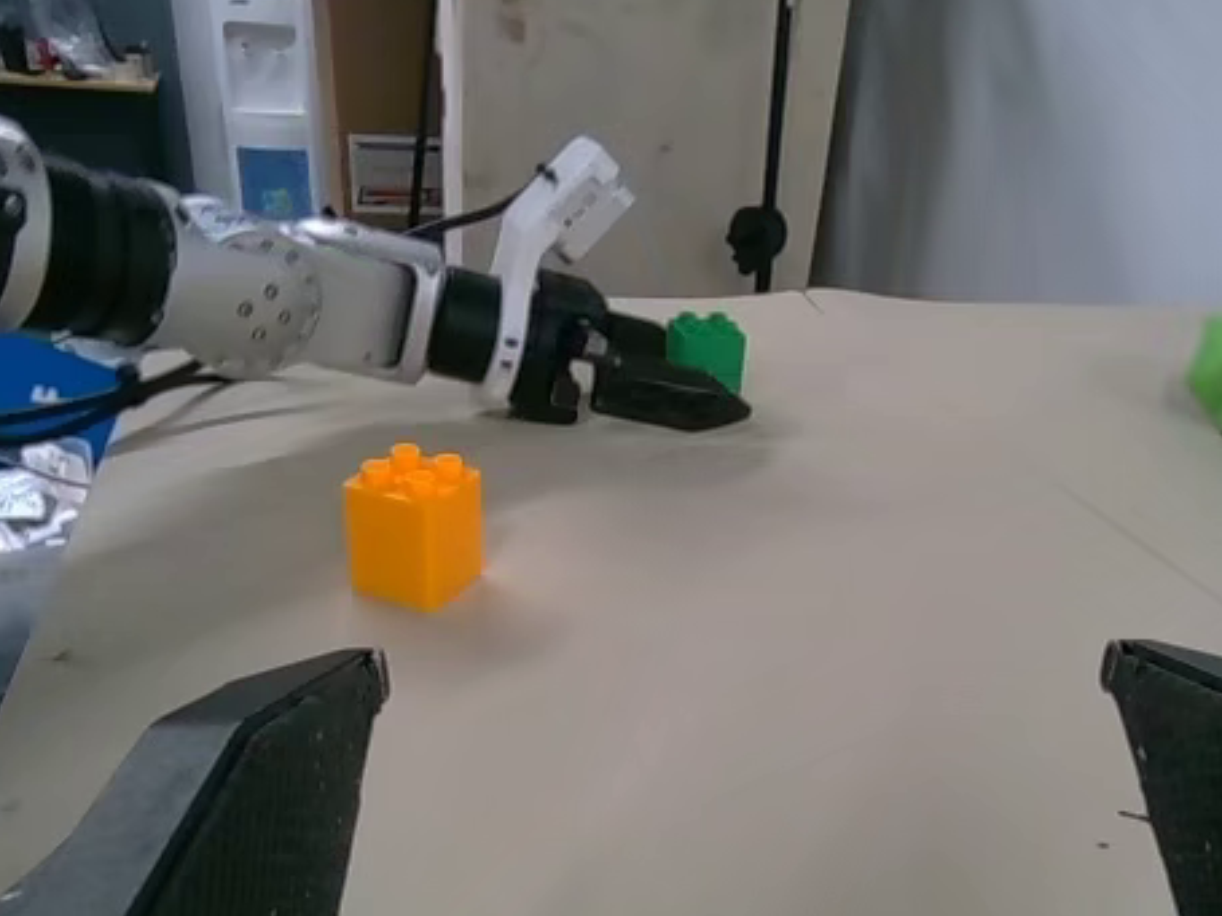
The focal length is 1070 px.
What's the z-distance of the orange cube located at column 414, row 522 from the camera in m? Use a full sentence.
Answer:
From where the picture was taken, the orange cube located at column 414, row 522 is about 0.327 m away.
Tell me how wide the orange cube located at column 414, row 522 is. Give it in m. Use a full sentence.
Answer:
For the orange cube located at column 414, row 522, the width is 0.043 m.
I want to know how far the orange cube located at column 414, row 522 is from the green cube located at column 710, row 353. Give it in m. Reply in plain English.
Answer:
Straight-line distance, the orange cube located at column 414, row 522 to the green cube located at column 710, row 353: 0.237 m.
